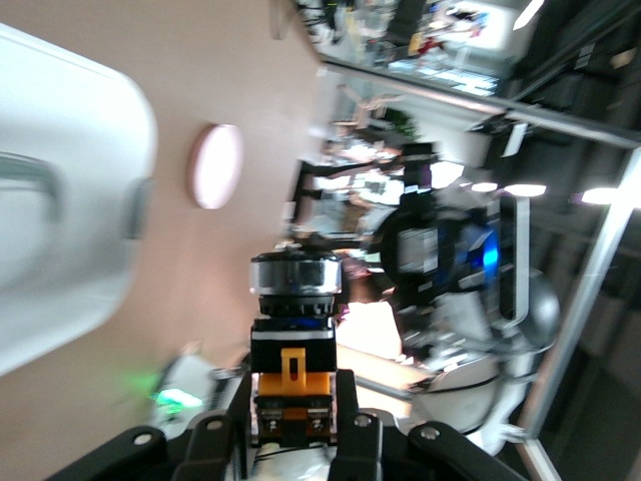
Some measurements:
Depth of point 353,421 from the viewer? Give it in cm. 11.7 centimeters.
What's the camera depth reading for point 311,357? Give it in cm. 13.4 centimeters.
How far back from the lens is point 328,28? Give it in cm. 126.0 centimeters.
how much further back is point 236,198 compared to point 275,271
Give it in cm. 90.3 centimeters.
